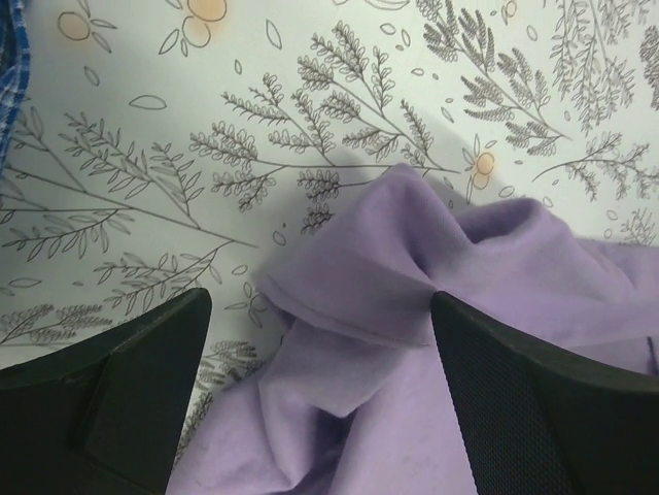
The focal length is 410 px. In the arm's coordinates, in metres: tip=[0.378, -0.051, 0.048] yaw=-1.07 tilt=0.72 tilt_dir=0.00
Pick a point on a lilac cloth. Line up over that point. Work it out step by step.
Lilac cloth: pixel (355, 437)
Where the gripper would land: (317, 299)
Offset right in the image ≈ 0.016 m
Offset up in the image ≈ -0.063 m
Image right, in the arm's axes = (cos(yaw), sin(yaw)) = (cos(-1.07), sin(-1.07)) = (0.480, -0.877)
Image up, in the arm's axes = (-sin(yaw), cos(yaw)) = (0.877, 0.480)
Move = offset right × image right + offset up × image up = 0.016 × (0.480, -0.877) + (-0.063) × (0.877, 0.480) = (-0.048, -0.044) m
Target = tip + move = (0.378, -0.051) + (-0.048, -0.044) = (0.330, -0.095) m
Distance to move = √((-0.048)² + (-0.044)²) = 0.065 m
Lined up to begin with (within 0.02 m)? 0.065 ≥ 0.02, so no
